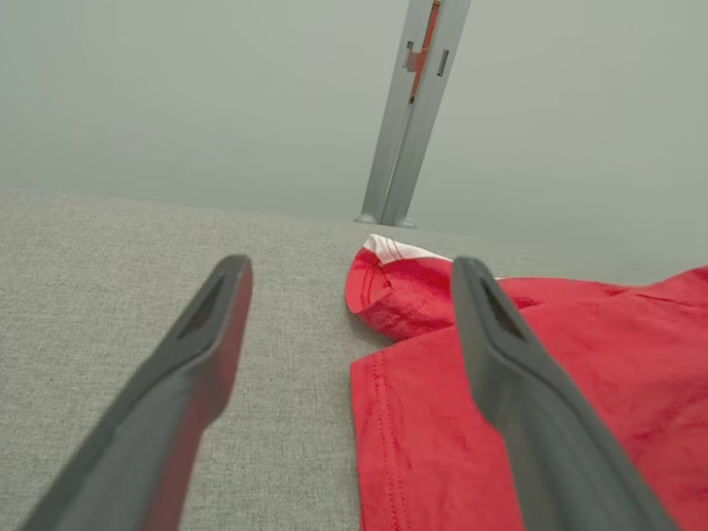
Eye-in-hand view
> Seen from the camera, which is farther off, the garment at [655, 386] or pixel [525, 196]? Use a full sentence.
Between the garment at [655, 386] and pixel [525, 196], the object deeper in the scene is pixel [525, 196].
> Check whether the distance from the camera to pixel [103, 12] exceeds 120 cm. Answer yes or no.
no
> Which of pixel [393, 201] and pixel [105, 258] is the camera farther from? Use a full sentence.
Of pixel [393, 201] and pixel [105, 258], the one farther from the camera is pixel [393, 201].
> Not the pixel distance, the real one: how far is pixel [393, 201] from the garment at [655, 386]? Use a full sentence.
In the real scene, pixel [393, 201] and the garment at [655, 386] are separated by 56 cm, point to point.
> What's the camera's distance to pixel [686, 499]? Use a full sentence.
In camera coordinates, pixel [686, 499] has a depth of 24 cm.
